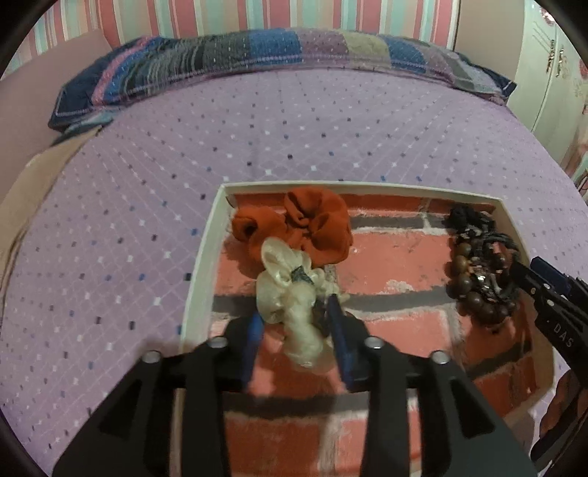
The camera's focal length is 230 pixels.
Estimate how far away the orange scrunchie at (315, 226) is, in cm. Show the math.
Actual size ≈ 8.4 cm
Opposite edges: (236, 238), (349, 220)
Size in the image = sqrt((349 - 236)^2 + (238 - 220)^2) = 114 px
Distance from the camera = focal length * actual size / size in the image = 230 * 8.4 / 114 = 16.9 cm
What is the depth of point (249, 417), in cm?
11.9
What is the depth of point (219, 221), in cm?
19.1
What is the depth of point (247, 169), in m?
0.263
